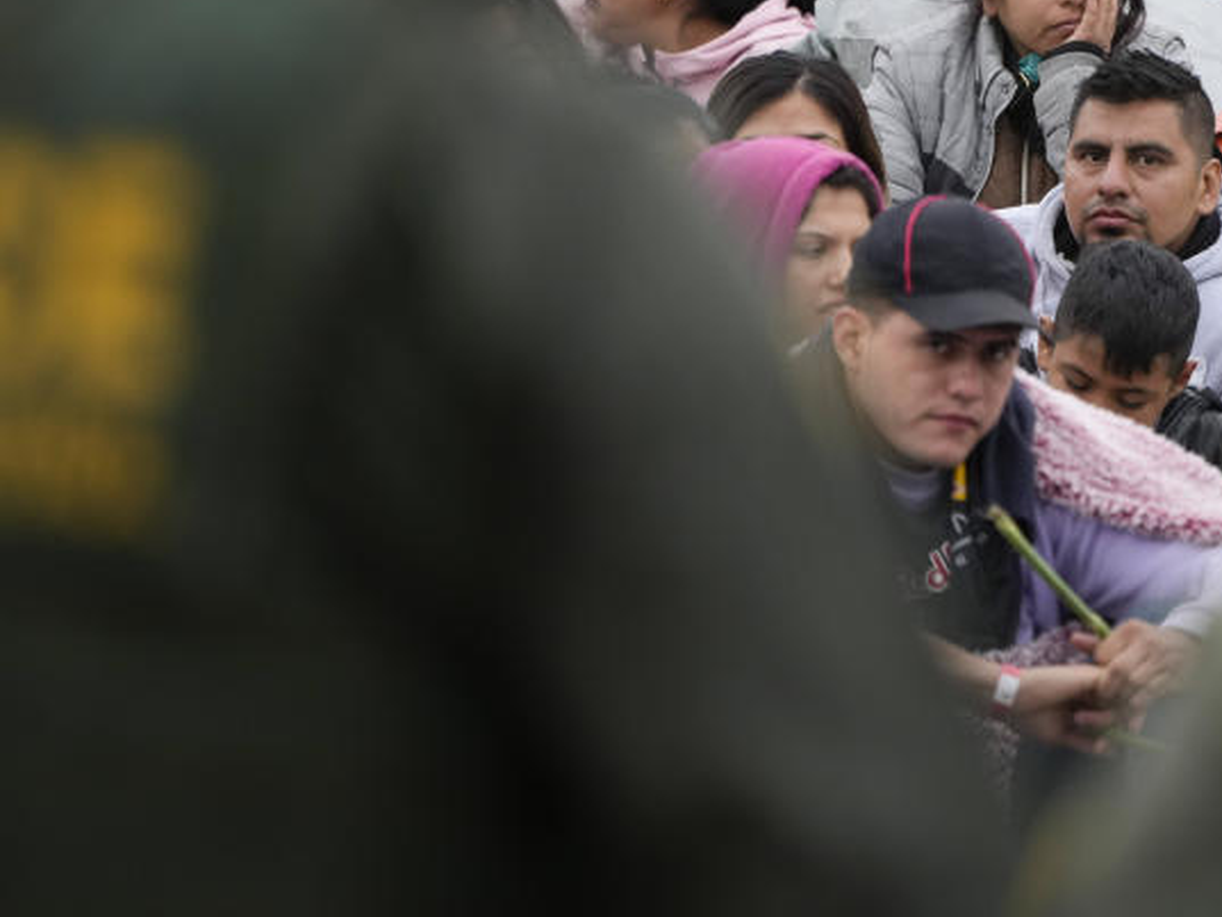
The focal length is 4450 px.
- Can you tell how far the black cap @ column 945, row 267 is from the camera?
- Looks like 428.6 cm.
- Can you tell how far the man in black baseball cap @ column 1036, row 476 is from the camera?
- Looks like 437.4 cm.
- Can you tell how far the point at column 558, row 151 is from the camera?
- Looks like 252.6 cm.
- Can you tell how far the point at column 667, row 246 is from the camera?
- Looks like 253.2 cm.
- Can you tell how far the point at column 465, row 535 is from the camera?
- Looks like 250.7 cm.
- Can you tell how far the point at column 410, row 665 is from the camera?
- Looks like 251.4 cm.
